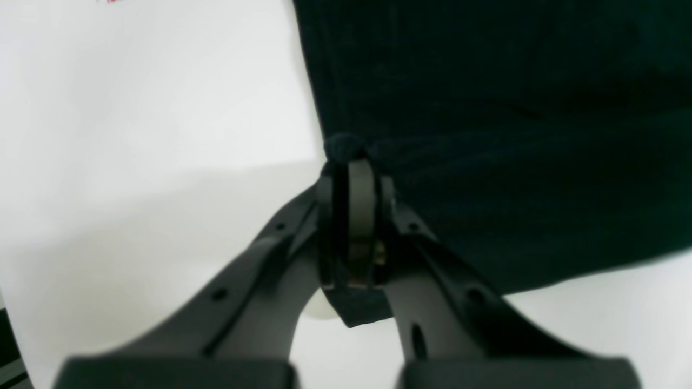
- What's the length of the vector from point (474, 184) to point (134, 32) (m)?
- That's roughly 0.245 metres.
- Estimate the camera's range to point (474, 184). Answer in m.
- It's about 0.167 metres away.
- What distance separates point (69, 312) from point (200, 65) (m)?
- I'd say 0.197 metres.
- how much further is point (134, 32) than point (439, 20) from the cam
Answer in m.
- It's 0.032 metres deeper.
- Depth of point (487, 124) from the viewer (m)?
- Point (487, 124) sits about 0.166 metres away.
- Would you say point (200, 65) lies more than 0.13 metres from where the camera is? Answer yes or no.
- yes
